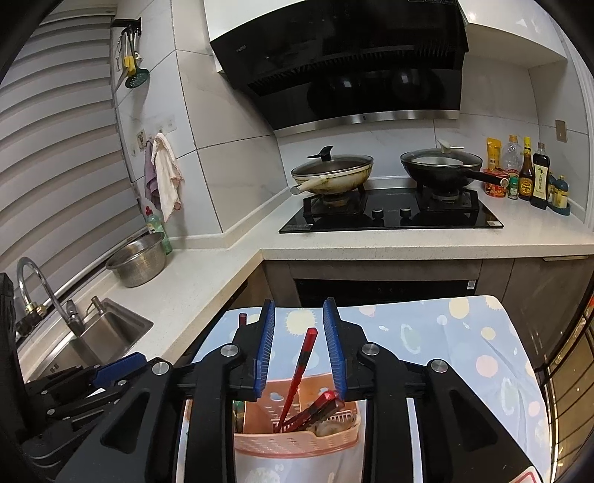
Of the spot at pixel x=182, y=331 and the basket at x=297, y=440, the one nearer the lens is the basket at x=297, y=440.
In the real scene, the spot at pixel x=204, y=237 and the basket at x=297, y=440 are separated by 74.8 centimetres, point to point.
Depth comparison of the spot at pixel x=174, y=126 and the spot at pixel x=322, y=92: the farther is the spot at pixel x=322, y=92.
The image puts the spot at pixel x=204, y=237 at a depth of 79.7 centimetres.
The spot at pixel x=121, y=314 has a depth from the camera of 54.0 centimetres.
The depth gap between the spot at pixel x=123, y=344 and the farther spot at pixel x=458, y=145 is 19.4 centimetres.
